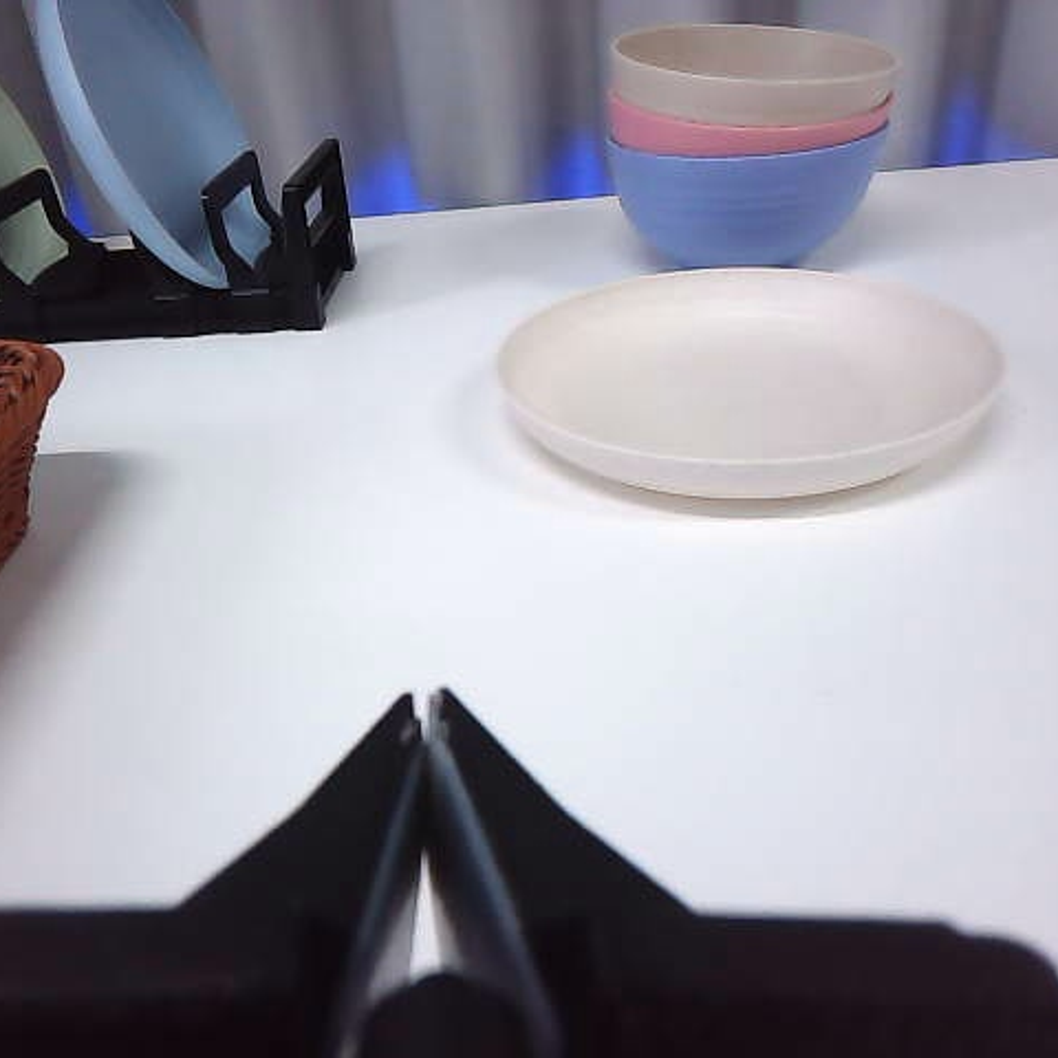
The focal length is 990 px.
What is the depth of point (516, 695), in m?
0.295
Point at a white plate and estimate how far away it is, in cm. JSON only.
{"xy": [730, 384], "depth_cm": 44.5}
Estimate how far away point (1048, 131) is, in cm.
69.3
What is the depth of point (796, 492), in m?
0.352
